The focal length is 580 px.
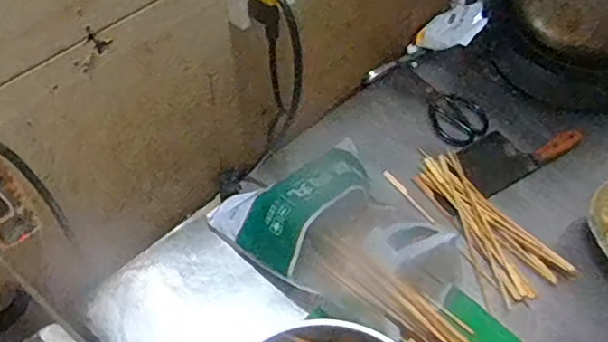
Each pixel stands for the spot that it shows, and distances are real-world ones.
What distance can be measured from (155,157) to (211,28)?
0.21 meters

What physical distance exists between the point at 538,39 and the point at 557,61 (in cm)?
7.2

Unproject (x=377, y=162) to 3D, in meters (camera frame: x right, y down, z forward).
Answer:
(0.131, -0.015, 1.054)

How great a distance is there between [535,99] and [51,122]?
34.62 inches

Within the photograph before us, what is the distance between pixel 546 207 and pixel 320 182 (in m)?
0.42

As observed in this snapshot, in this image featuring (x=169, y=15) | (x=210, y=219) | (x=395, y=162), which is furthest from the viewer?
(x=395, y=162)

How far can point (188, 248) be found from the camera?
37.21 inches

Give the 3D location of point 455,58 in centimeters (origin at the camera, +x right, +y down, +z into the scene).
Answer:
(30.3, -22.5, 118.2)

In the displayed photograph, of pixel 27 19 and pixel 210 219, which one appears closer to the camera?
pixel 27 19

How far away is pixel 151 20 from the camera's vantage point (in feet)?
2.15

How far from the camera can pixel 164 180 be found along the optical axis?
88.0cm

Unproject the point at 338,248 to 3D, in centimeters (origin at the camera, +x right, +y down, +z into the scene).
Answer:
(4.9, 11.2, 84.8)

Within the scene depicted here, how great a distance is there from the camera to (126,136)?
0.76m

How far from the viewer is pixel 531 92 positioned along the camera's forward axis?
1144 mm

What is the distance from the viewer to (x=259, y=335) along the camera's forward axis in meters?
0.89

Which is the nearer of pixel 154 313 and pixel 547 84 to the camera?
pixel 154 313

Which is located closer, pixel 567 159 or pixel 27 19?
pixel 27 19

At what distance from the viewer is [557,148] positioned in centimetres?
108.4

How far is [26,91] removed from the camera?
23.56 inches

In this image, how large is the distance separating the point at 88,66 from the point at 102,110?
0.260 ft

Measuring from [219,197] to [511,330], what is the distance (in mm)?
512

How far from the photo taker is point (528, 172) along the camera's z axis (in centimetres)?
106.2

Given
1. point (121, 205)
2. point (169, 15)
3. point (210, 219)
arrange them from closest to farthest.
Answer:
point (169, 15), point (121, 205), point (210, 219)
